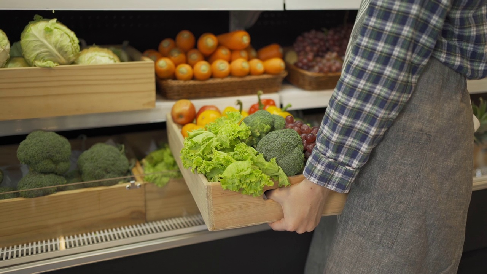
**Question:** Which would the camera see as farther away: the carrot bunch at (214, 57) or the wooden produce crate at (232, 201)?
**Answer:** The carrot bunch

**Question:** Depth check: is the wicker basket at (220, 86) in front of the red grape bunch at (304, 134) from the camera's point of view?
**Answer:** No

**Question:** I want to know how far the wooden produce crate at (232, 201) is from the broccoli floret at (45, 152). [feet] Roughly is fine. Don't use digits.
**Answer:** Two feet

